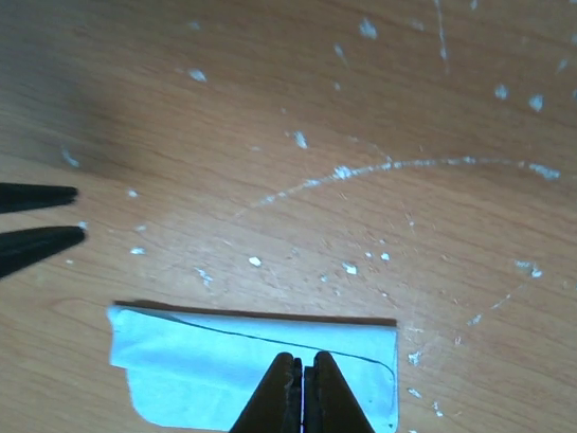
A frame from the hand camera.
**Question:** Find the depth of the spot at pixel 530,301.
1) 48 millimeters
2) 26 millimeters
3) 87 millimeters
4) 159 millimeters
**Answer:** 4

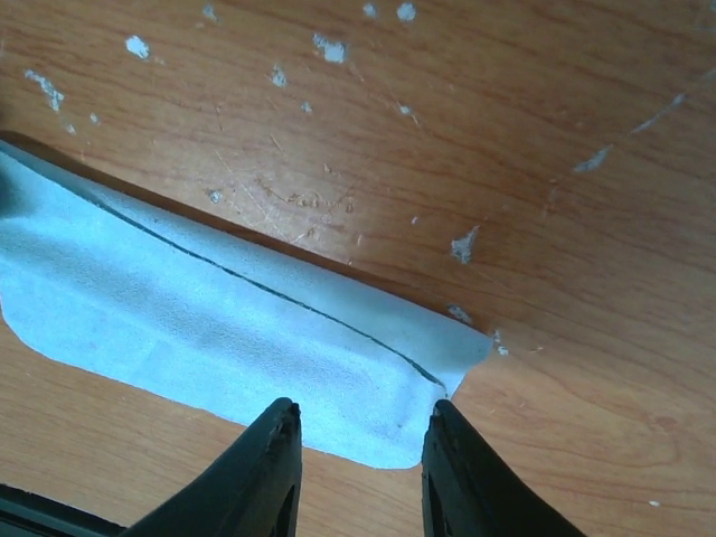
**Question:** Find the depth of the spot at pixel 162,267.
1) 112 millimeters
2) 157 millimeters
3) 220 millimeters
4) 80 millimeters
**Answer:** 1

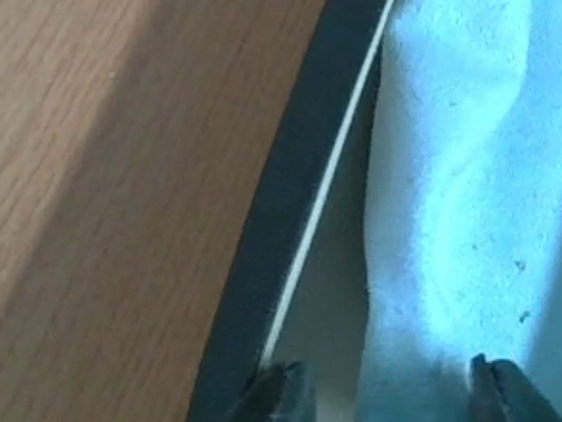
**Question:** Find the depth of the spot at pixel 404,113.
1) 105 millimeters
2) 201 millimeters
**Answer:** 1

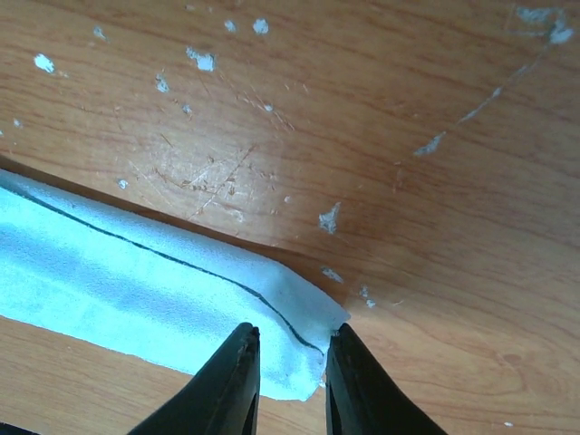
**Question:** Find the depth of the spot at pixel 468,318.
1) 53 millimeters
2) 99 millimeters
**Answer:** 2

